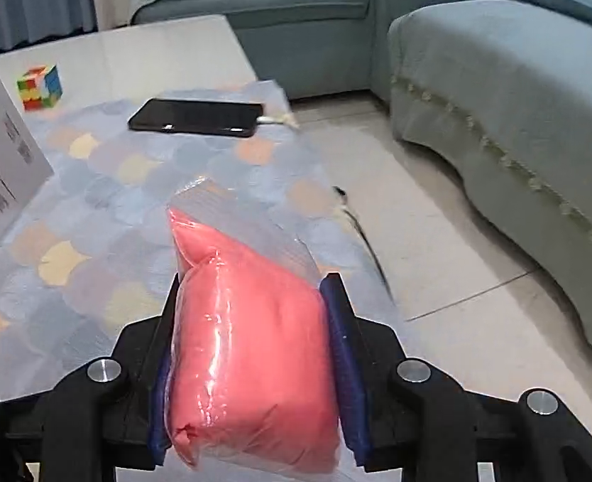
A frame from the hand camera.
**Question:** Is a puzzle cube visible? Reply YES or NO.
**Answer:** YES

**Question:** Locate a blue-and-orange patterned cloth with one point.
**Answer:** <119, 177>

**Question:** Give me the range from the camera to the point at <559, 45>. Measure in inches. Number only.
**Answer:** 27.9

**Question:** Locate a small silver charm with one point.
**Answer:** Not in frame

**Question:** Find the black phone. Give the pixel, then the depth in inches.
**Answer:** <197, 118>, 20.0 inches

